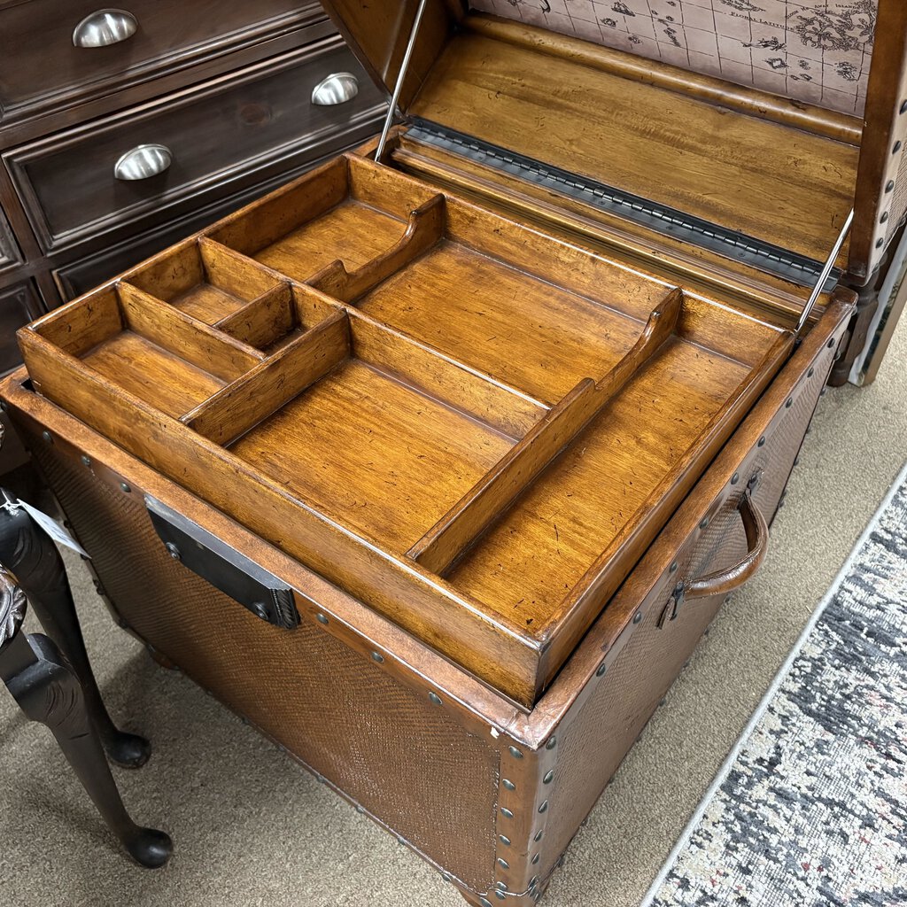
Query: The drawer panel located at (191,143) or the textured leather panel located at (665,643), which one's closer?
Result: The textured leather panel.
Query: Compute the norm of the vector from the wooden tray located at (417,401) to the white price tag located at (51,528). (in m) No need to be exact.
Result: About 0.43 m.
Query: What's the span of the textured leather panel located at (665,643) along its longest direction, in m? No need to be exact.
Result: About 0.66 m.
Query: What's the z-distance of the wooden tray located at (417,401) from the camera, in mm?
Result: About 1536 mm.
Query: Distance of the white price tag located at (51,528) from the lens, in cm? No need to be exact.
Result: About 153 cm.
